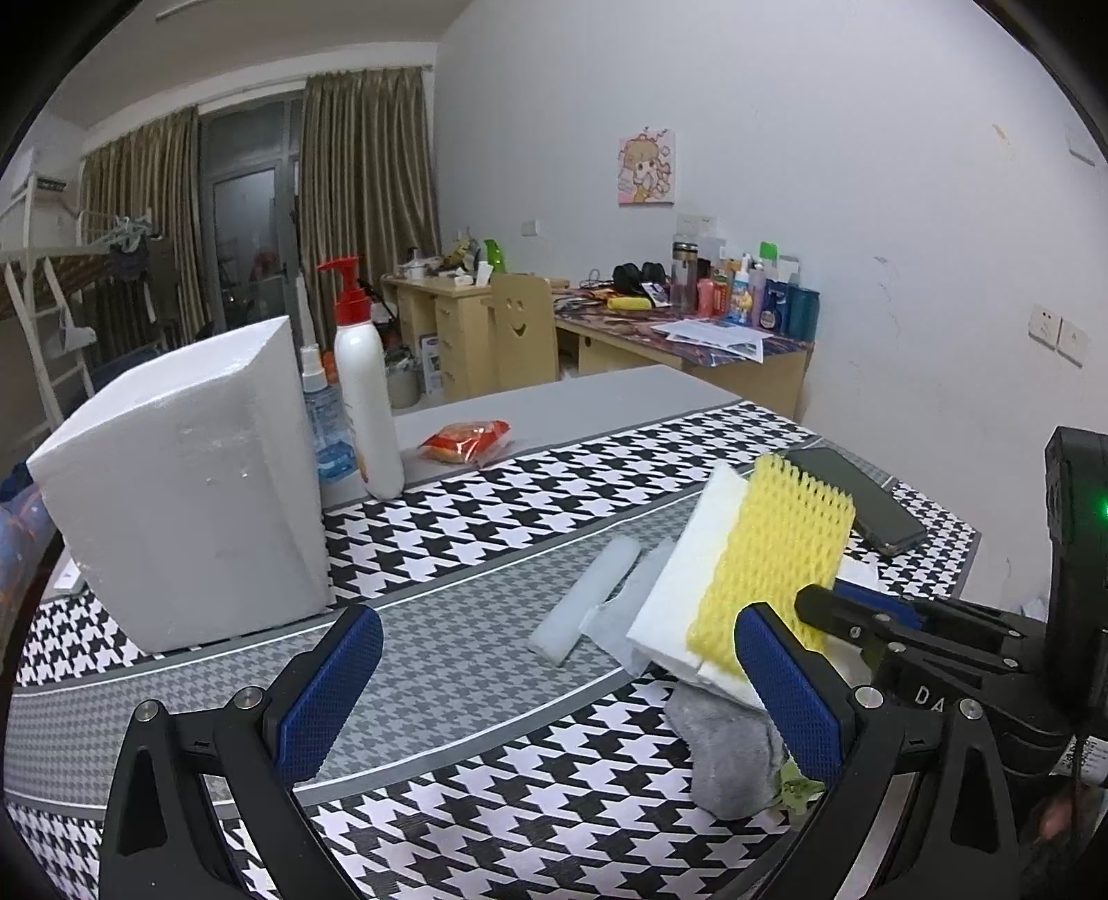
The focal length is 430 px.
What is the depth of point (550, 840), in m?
0.132
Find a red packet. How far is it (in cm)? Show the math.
Position in the image: (468, 440)
Endpoints: (417, 447), (505, 440)
Size in pixels = √((505 - 417)² + (447 - 440)²) = 88 px
True size ≈ 8.5 cm
Distance = focal length · true size / size in pixels = 430 · 8.5 / 88 = 41.5 cm
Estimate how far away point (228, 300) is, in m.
2.583
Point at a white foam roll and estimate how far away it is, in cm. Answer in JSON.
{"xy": [586, 603], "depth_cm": 24.1}
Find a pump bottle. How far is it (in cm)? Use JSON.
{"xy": [364, 409], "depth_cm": 29.8}
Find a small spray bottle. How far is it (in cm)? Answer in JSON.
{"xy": [323, 423], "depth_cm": 34.5}
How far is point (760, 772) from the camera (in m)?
0.129
